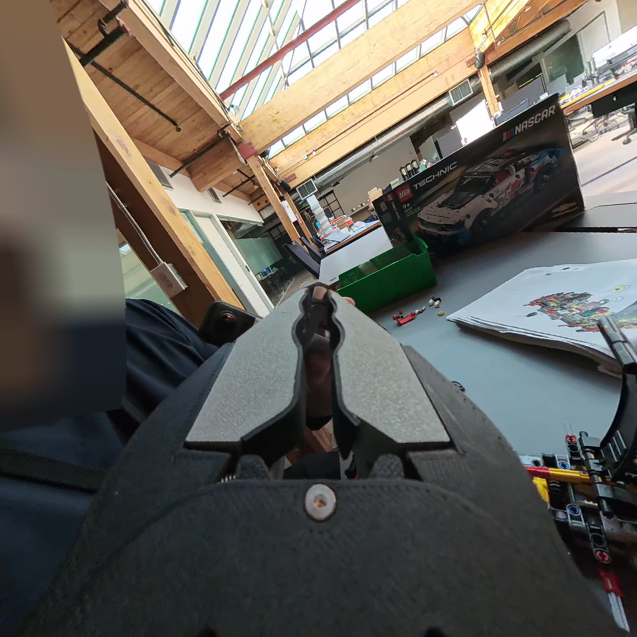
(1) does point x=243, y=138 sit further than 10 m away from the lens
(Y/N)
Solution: N
